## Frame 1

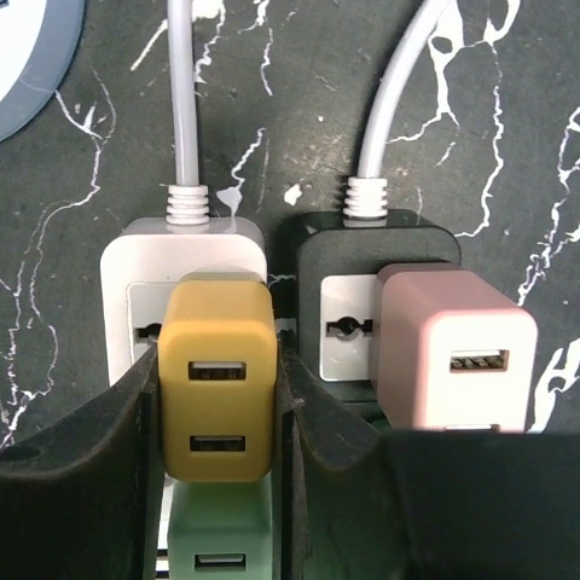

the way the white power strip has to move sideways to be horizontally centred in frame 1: right.
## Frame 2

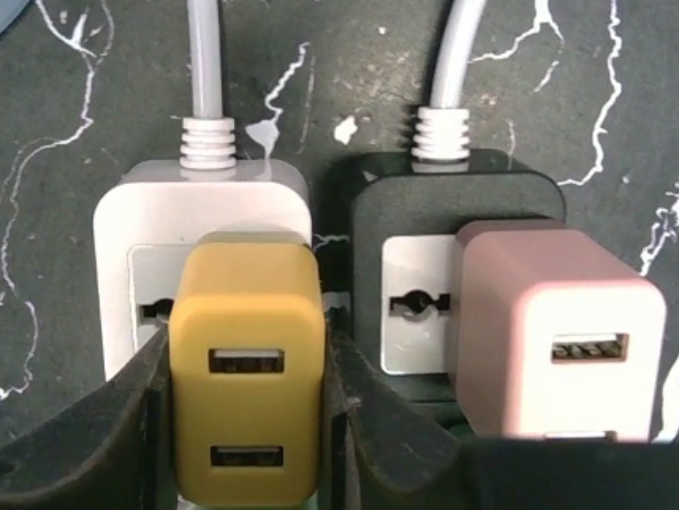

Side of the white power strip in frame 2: left.
